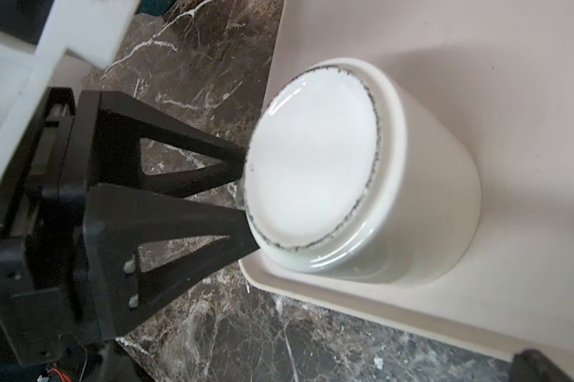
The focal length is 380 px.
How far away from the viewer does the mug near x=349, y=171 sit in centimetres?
13.2 cm
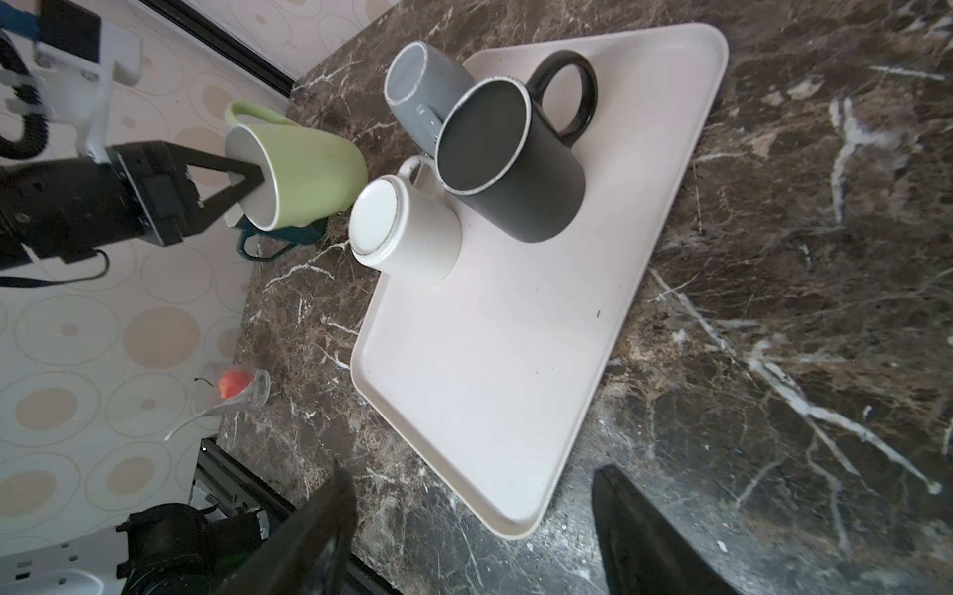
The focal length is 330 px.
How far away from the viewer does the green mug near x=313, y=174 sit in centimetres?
29.4 cm
